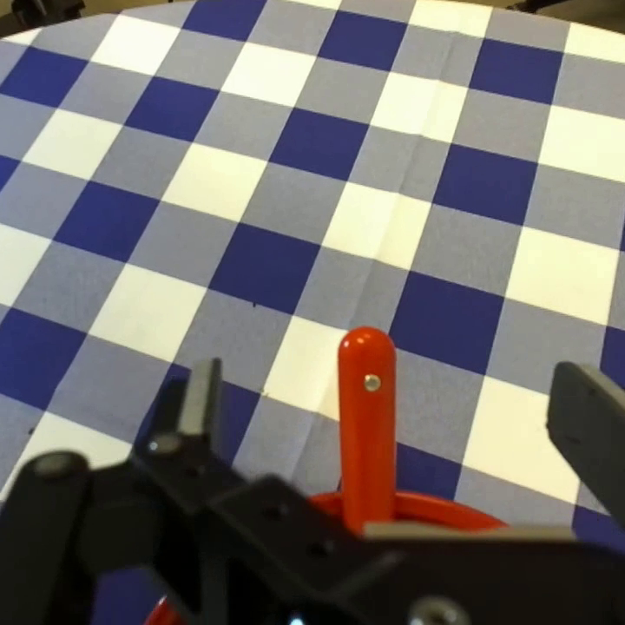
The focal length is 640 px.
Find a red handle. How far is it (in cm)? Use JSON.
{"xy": [365, 352], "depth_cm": 18.5}
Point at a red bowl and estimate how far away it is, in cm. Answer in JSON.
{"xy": [424, 509], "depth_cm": 20.0}
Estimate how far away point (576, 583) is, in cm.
8.8
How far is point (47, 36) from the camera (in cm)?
39.4
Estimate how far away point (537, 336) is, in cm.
28.0
